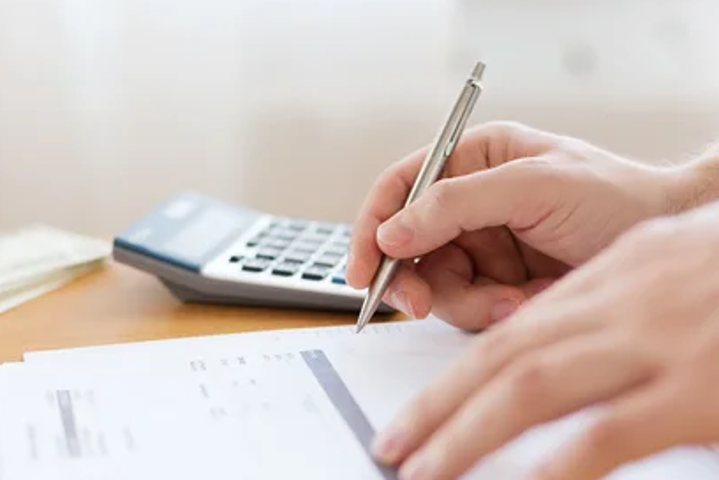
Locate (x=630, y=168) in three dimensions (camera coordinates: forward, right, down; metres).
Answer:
(0.75, 0.17, -0.04)

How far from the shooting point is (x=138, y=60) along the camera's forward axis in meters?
1.39

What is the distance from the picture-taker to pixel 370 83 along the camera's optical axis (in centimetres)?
143

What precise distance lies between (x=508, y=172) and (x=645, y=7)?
0.84 metres

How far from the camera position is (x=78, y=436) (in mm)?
540

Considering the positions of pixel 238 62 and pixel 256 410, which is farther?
pixel 238 62

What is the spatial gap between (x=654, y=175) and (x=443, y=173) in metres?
0.14

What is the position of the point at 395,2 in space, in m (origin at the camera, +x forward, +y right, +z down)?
(1.41, 0.04, -0.27)

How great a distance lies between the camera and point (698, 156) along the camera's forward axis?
0.81 metres

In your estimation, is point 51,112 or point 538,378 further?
point 51,112

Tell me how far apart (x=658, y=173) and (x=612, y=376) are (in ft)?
1.12

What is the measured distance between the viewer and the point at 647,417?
0.43 metres

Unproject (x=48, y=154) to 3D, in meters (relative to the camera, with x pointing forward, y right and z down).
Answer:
(1.39, -0.36, -0.10)

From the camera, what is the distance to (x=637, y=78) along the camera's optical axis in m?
1.50

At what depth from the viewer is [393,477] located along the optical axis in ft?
1.61

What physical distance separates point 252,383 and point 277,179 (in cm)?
86

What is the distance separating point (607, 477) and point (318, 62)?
40.3 inches

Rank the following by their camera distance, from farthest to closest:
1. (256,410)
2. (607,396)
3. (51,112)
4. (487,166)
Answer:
(51,112)
(487,166)
(256,410)
(607,396)

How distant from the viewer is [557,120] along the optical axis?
150 centimetres

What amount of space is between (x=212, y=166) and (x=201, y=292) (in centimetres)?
65

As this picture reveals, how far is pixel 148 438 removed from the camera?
54 cm

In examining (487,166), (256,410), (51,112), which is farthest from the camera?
(51,112)

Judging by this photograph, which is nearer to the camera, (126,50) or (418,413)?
(418,413)
